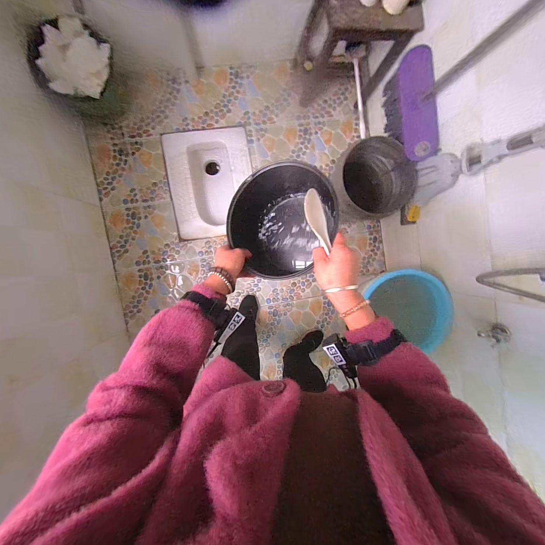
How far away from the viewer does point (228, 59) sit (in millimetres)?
1170

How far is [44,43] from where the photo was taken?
87.9 cm

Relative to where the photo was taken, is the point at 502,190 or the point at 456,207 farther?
the point at 456,207

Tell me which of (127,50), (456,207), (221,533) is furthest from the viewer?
(127,50)

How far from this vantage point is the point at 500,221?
692 millimetres

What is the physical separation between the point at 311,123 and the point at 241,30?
522 mm

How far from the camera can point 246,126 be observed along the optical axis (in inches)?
47.75

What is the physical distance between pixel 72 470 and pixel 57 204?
989 millimetres

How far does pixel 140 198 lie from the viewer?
1175 mm

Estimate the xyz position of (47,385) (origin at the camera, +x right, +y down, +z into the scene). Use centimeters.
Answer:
(-74.9, 37.7, 77.3)

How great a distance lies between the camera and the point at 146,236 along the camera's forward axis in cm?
119.1

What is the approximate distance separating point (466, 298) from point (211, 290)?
94.9 centimetres

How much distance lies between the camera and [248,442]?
15.8 cm

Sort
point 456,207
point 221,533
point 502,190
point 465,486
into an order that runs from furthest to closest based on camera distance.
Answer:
point 456,207, point 502,190, point 465,486, point 221,533

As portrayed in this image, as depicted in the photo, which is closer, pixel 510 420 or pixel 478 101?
pixel 478 101

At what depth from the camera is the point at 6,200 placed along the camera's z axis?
0.656 meters

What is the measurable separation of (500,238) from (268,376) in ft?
3.673

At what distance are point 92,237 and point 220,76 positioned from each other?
100.8 cm

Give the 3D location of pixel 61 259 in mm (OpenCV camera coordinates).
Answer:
(-748, -45, 825)

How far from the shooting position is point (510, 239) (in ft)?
2.224

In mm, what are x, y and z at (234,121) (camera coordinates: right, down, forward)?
(-195, -779, 1202)

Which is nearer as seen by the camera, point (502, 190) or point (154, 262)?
point (502, 190)

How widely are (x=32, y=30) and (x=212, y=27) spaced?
27.44 inches
